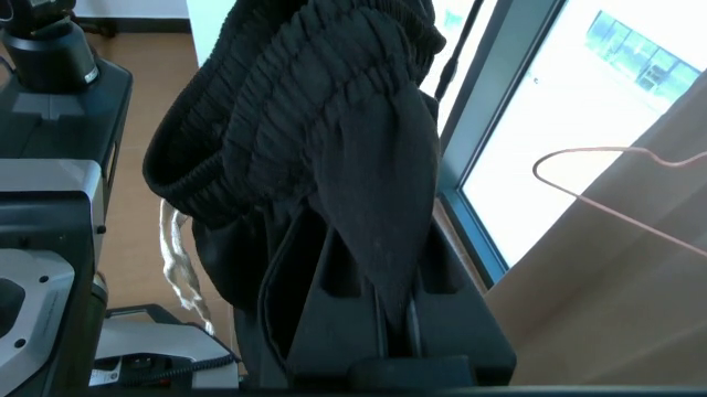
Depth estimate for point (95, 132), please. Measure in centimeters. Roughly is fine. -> Looks like 47 cm.
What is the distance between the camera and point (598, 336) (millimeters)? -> I'd estimate 788 mm.
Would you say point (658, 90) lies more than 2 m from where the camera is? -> no
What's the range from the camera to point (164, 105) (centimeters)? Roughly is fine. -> I'd say 178 cm.
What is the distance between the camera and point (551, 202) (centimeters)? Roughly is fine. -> The camera is 119 cm from point (551, 202).
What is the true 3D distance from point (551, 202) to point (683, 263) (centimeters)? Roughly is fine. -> About 61 cm, straight-line.
